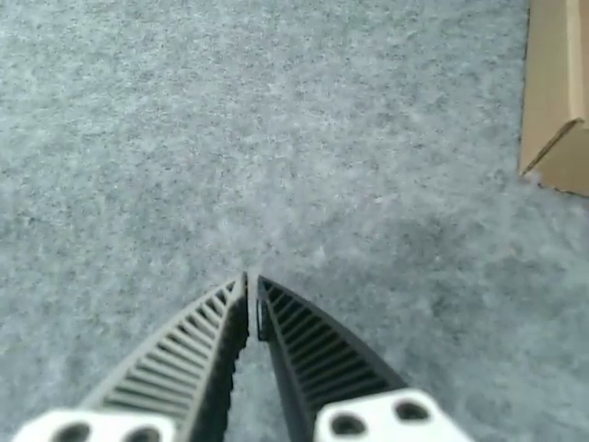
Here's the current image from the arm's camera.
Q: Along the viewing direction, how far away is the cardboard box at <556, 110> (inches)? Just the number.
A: 6.3
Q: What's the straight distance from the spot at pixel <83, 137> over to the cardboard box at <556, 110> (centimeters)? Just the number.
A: 20.1
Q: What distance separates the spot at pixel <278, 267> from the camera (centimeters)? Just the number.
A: 16.4
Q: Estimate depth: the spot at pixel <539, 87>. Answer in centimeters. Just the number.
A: 18.4
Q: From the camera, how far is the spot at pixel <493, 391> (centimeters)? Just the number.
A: 14.4
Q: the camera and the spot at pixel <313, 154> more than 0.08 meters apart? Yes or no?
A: yes
